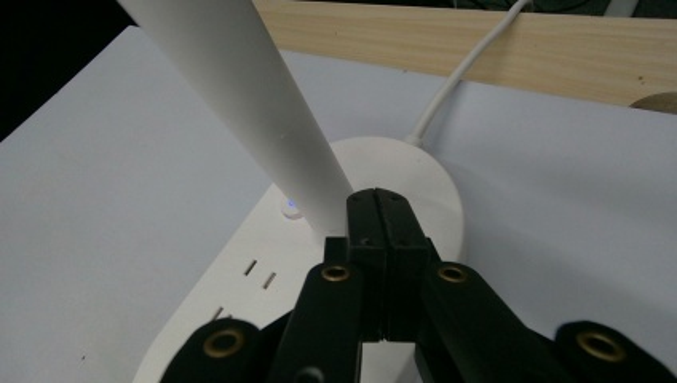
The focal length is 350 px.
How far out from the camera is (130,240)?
0.778 ft

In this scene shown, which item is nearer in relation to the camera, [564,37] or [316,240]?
[316,240]

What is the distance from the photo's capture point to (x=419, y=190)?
149mm

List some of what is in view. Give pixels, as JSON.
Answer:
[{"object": "small blue light", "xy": [289, 203]}]

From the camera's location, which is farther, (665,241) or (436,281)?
(665,241)

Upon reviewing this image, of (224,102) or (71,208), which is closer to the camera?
(224,102)

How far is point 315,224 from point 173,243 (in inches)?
5.71

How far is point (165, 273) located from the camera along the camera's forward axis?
210mm

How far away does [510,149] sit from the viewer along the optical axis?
17.8 centimetres

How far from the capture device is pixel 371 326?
75 millimetres

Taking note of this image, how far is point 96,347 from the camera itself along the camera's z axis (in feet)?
0.652

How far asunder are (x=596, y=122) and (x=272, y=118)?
167 mm

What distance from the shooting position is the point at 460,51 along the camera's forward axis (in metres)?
0.255

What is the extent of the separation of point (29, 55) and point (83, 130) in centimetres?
22.5

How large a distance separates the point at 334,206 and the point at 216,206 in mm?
145

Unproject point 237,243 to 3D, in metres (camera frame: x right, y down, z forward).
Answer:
(-0.048, 0.025, 0.165)

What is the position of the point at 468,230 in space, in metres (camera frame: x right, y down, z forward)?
(0.062, 0.019, 0.163)

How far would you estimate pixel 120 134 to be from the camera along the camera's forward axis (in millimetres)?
315
